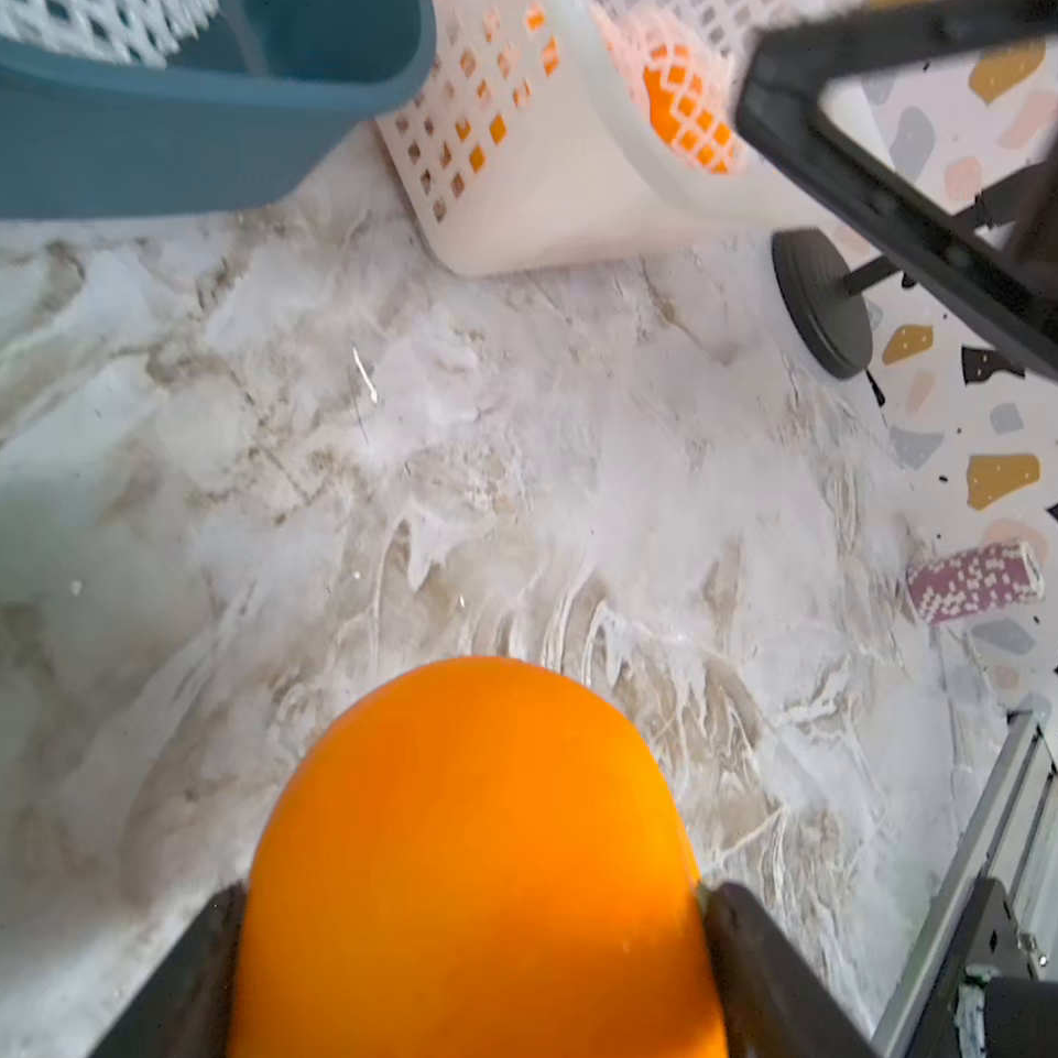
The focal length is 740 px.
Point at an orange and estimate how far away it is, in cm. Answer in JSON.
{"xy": [471, 984], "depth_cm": 7.4}
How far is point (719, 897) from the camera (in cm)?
9.0
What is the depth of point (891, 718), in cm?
42.6
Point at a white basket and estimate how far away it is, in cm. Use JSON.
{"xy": [536, 167], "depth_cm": 21.5}
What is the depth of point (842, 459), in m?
0.490
